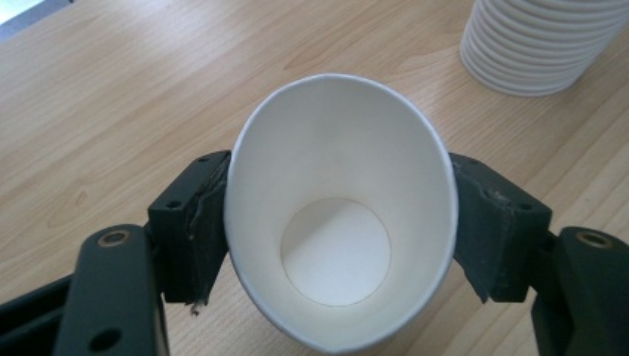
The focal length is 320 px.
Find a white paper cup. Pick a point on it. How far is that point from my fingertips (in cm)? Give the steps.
Where the fingertips would meet: at (343, 196), depth ≈ 11.2 cm
White paper cup: at (341, 208), depth ≈ 13.9 cm
Forward = object depth − fingertip depth = 13.9 − 11.2 = 2.7 cm
Right of the fingertips ≈ 0.2 cm
Down from the fingertips ≈ 0.7 cm
Distance = √(forward² + right² + down²) = √(2.7² + 0.2² + 0.7²) = 2.8 cm
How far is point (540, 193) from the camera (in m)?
0.164
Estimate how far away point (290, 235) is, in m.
0.137
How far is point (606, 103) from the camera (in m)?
0.183
